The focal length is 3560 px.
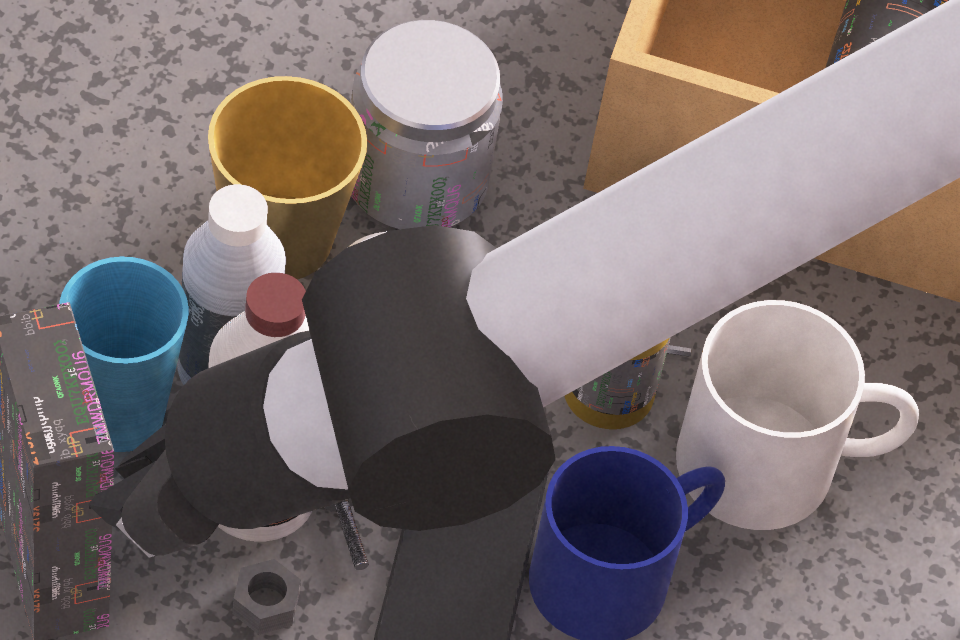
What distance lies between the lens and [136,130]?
203.5 centimetres

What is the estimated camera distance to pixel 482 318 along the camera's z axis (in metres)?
1.327

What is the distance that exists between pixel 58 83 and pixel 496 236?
0.268 m

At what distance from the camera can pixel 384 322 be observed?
1324 millimetres

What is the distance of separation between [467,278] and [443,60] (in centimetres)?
63.5

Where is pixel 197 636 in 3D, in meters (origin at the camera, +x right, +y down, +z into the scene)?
(-0.147, 0.165, 1.855)

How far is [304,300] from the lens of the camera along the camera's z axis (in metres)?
1.365

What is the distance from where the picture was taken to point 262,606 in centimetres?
185.0

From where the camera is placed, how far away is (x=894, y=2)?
205.5cm

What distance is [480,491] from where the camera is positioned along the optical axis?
1346mm

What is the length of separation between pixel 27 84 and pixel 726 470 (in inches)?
18.59

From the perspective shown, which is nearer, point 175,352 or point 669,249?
point 669,249

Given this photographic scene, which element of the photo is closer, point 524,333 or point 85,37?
point 524,333

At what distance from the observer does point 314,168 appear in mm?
1992

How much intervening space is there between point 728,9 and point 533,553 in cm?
41.3

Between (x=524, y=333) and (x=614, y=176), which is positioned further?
(x=614, y=176)

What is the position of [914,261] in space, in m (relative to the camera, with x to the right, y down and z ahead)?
(0.245, -0.033, 2.008)
